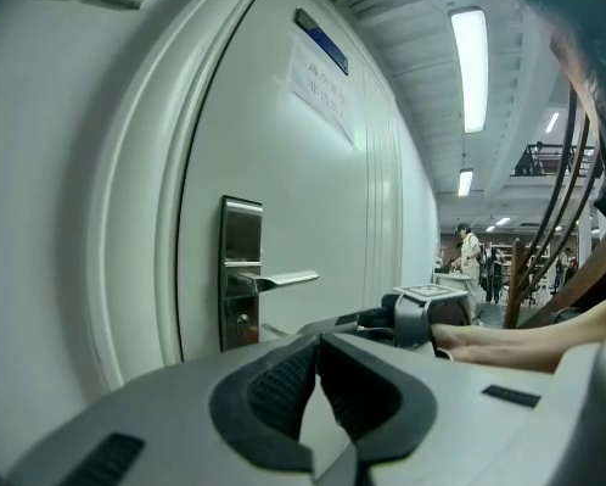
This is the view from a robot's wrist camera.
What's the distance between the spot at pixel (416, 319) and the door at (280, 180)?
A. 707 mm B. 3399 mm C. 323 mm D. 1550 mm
C

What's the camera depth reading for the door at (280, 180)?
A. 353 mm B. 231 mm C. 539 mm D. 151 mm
A

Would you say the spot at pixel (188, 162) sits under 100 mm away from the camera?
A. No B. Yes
A

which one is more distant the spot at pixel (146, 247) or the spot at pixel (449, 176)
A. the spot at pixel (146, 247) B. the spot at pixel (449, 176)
B

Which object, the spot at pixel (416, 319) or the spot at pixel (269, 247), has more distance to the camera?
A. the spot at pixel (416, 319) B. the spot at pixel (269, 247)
B

